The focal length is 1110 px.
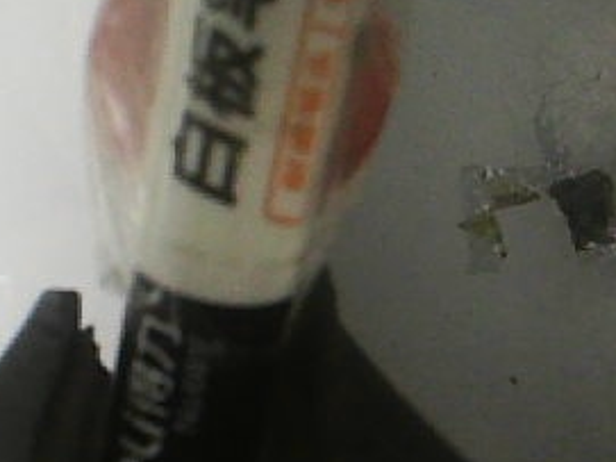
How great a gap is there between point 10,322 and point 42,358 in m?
0.217

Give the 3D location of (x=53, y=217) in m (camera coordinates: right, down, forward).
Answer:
(-0.076, -0.004, 0.328)

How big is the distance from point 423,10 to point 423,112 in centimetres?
10.8

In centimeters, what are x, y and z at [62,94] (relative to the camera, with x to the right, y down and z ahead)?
(-7.6, -4.2, 33.7)

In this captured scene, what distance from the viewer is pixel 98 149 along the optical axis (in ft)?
0.330

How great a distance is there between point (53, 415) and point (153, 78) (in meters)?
0.029

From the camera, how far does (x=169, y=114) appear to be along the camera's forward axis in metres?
0.092

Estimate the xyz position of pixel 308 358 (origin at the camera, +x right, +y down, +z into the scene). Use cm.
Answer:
(0.0, 1.1, 10.2)

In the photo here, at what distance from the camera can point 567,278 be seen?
1.061 metres

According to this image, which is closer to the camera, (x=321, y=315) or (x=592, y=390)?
(x=321, y=315)

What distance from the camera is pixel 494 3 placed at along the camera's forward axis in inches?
44.12

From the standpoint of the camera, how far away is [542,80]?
110.1cm

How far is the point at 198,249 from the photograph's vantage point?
0.315 feet

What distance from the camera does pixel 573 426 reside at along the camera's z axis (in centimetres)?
104.1

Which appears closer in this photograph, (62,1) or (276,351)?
(276,351)

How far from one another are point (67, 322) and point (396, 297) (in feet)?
3.203

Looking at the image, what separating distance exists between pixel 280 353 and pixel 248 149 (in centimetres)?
2.1

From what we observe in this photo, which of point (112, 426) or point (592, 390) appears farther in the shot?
point (592, 390)

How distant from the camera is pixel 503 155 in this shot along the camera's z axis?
3.585ft

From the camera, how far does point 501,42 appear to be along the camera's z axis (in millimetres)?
1114

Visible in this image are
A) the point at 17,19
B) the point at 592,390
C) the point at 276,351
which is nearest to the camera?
the point at 276,351

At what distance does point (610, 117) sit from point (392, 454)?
40.92 inches

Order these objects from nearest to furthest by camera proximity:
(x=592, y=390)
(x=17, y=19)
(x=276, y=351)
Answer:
(x=276, y=351), (x=17, y=19), (x=592, y=390)
